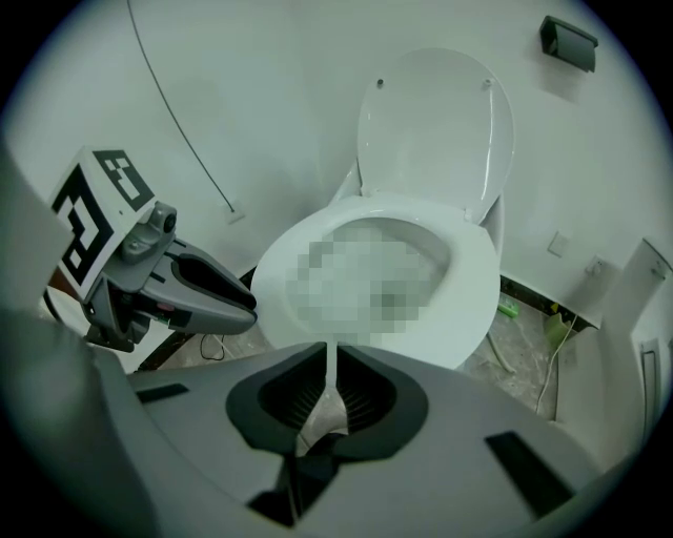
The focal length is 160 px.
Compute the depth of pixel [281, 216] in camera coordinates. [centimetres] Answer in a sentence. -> From where the picture was taken, pixel [281, 216] is about 83.6cm away.
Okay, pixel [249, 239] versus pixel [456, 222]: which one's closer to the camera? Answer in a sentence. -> Of pixel [249, 239] and pixel [456, 222], the shallower in depth is pixel [456, 222].
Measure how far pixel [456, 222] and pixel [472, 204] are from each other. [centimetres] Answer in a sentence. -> The distance separating pixel [456, 222] and pixel [472, 204] is roughly 7.2cm.
